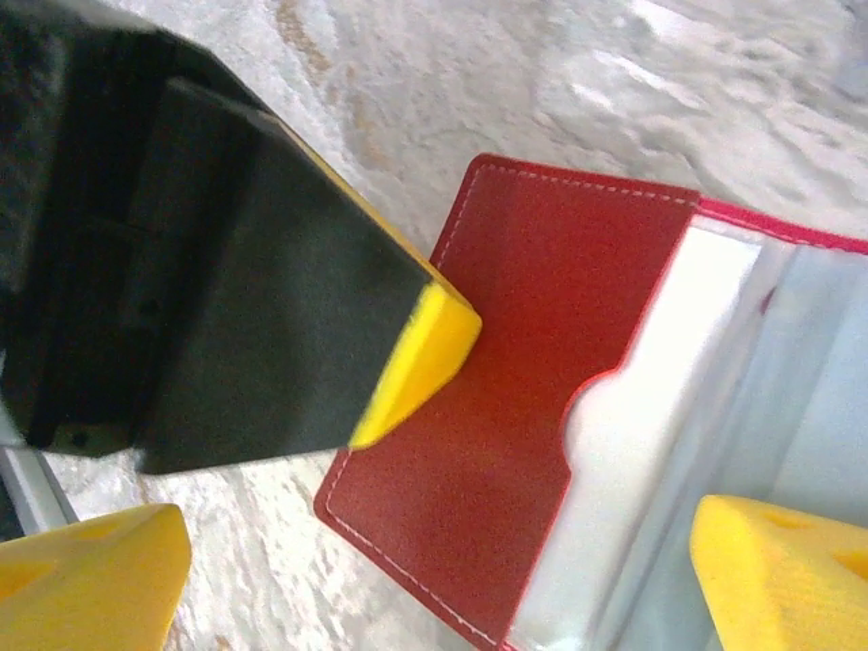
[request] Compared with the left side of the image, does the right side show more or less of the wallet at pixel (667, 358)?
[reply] more
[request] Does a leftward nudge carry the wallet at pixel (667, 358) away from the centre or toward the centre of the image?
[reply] toward the centre
